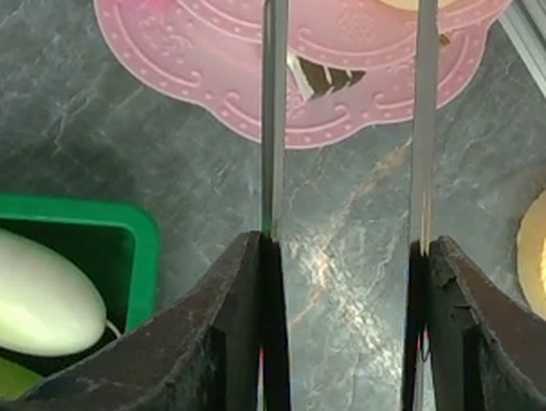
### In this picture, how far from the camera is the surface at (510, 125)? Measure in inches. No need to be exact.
approx. 17 in

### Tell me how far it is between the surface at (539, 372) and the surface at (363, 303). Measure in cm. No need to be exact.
approx. 35 cm

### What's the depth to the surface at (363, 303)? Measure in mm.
approx. 429 mm

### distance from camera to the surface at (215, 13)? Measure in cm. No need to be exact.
approx. 30 cm

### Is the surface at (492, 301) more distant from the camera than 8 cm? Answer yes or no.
yes

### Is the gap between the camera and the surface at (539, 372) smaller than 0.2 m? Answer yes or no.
yes

